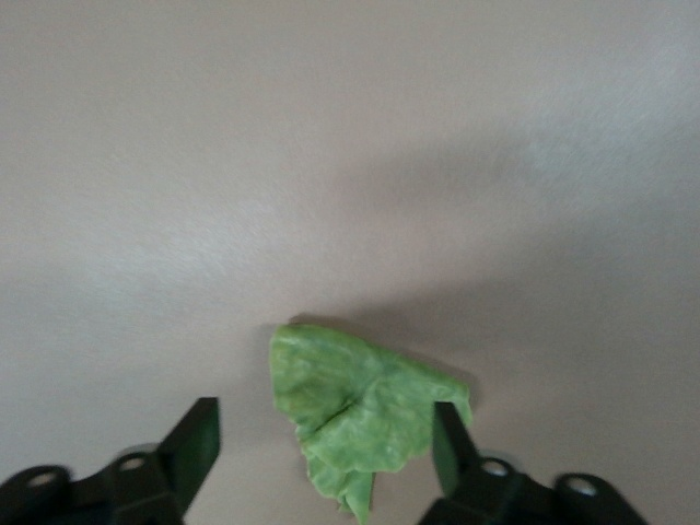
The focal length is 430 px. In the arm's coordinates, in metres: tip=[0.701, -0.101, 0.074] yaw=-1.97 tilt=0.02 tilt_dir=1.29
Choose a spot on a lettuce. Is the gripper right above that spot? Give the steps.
Lettuce: at (365, 418)
Spot straight below the gripper: (335, 380)
Error right in the image ≈ 0.015 m
Error up in the image ≈ -0.022 m
Image right, in the arm's axes = (cos(yaw), sin(yaw)) = (cos(-1.97), sin(-1.97)) = (-0.389, -0.921)
Image up, in the arm's axes = (-sin(yaw), cos(yaw)) = (0.921, -0.389)
Move = error right × image right + error up × image up = 0.015 × (-0.389, -0.921) + (-0.022) × (0.921, -0.389) = (-0.026, -0.005) m
Target = tip + move = (0.701, -0.101) + (-0.026, -0.005) = (0.675, -0.106) m
Distance to move = √((-0.026)² + (-0.005)²) = 0.026 m
Lined up (within 0.02 m)? 0.026 ≥ 0.02, so no
